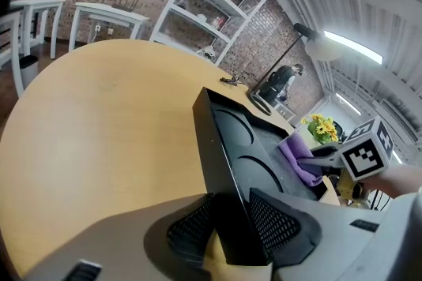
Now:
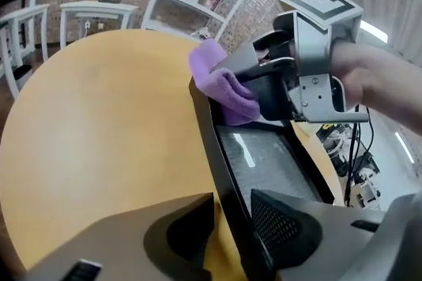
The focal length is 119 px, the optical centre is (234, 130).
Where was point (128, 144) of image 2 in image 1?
[158, 165]
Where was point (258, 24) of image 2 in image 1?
[259, 46]
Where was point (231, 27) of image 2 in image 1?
[235, 47]
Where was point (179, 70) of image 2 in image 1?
[195, 90]
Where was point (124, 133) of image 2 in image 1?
[152, 154]
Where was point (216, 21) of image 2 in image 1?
[221, 41]
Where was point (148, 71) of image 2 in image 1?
[168, 88]
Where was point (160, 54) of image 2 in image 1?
[175, 71]
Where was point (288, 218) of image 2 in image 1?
on the gripper
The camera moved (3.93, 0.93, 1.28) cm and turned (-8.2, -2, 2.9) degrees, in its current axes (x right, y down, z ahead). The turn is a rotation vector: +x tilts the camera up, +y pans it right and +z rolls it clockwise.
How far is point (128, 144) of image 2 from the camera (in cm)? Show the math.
Same point in image 1: (158, 165)
Lens distortion: too large to triangulate
Depth by eye ≈ 10.2 cm
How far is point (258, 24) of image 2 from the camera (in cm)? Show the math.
Same point in image 1: (259, 46)
Lens distortion: too large to triangulate
Depth by eye ≈ 188.5 cm
